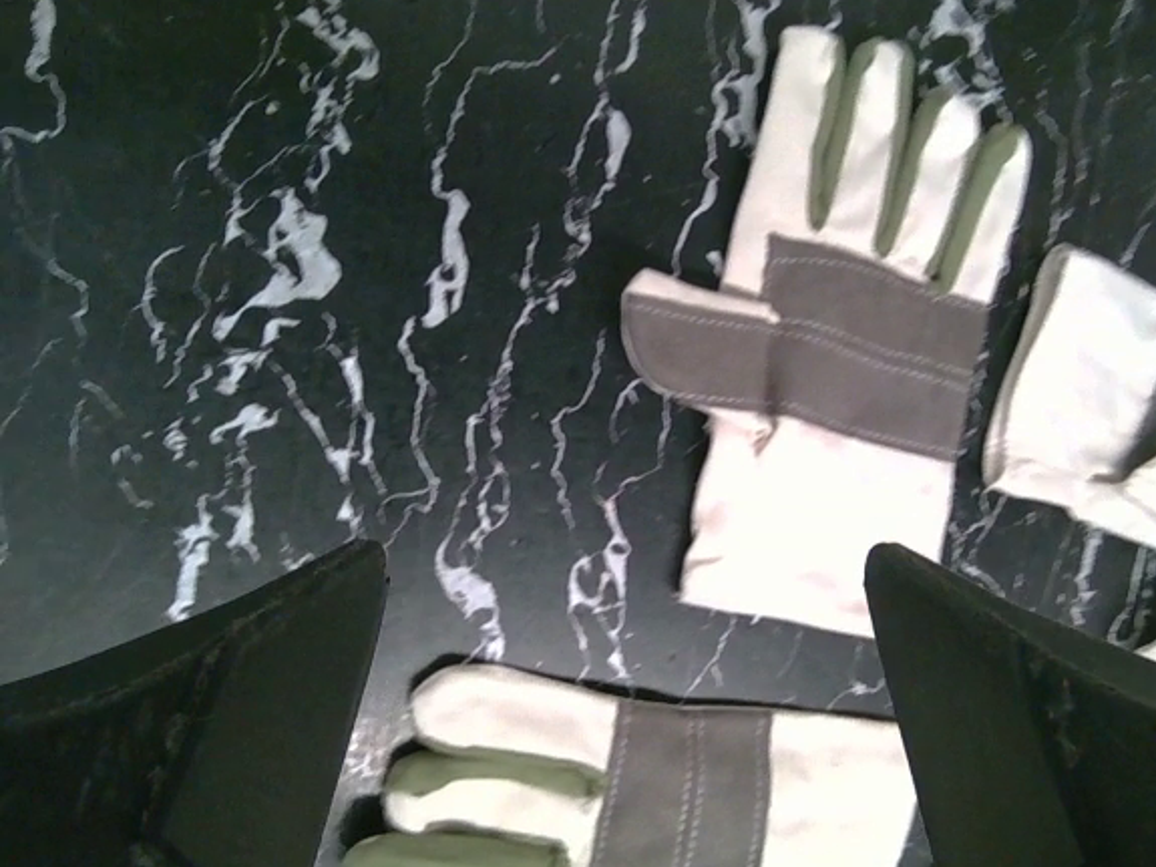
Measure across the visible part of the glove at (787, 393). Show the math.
True size ≈ 25.0 cm
Opposite edges: (736, 611), (871, 42)
Apparent size = √((871 - 736)² + (611 - 42)²) = 585 px
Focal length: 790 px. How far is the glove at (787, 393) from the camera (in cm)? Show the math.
Depth = focal length · true size / apparent size = 790 · 25.0 / 585 = 33.8 cm
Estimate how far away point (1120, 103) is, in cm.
39.0
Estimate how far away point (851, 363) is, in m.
0.342
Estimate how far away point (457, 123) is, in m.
0.300
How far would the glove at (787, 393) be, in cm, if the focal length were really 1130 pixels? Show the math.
Depth = focal length · true size / apparent size = 1130 · 25.0 / 585 = 48.3 cm
